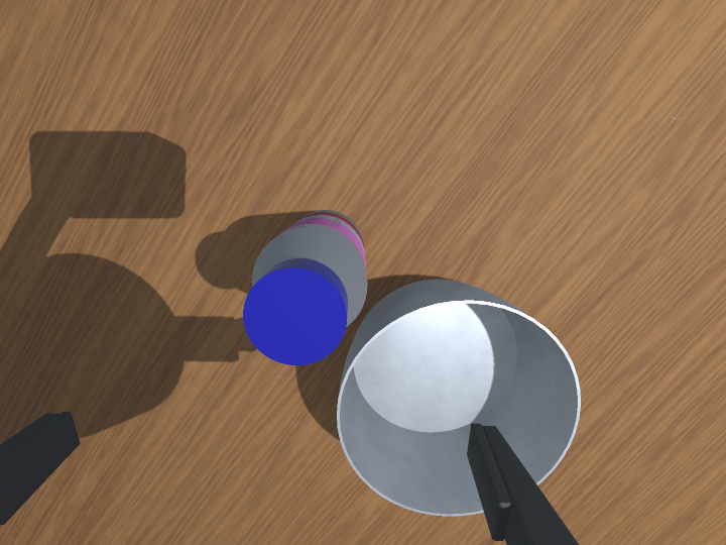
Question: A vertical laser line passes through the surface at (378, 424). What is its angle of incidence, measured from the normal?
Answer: 80°.

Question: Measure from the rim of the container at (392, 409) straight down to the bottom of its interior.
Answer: 5.6 cm.

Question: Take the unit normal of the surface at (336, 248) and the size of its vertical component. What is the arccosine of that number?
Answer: 69°.

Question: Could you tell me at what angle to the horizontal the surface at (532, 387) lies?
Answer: 82°.

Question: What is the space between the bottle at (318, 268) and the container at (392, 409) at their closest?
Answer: 1.6 cm.

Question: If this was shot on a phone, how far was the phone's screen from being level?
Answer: 14°.

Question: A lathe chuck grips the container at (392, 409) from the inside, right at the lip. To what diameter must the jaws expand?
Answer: 11.1 cm.

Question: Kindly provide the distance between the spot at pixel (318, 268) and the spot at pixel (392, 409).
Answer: 15.9 cm.

